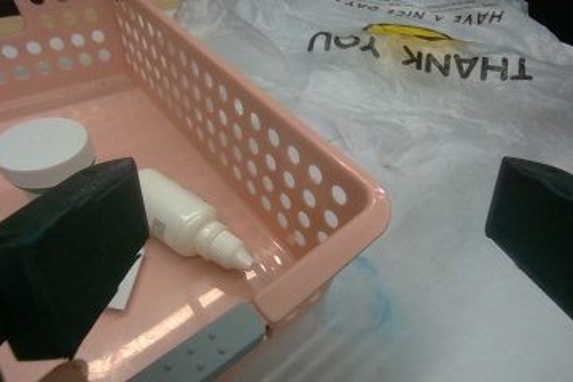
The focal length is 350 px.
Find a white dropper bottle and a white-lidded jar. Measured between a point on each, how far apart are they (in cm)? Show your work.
White dropper bottle: at (183, 218), depth ≈ 17.5 cm
White-lidded jar: at (42, 150), depth ≈ 16.1 cm
Offset across the image ≈ 7.1 cm
Depth offset = 17.5 - 16.1 = 1.4 cm
Distance = sqrt(offset across the image^2 + depth offset^2) = sqrt(7.1^2 + 1.4^2) = 7.2 cm
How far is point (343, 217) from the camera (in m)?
0.150
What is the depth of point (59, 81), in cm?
27.4
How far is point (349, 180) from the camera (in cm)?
13.8
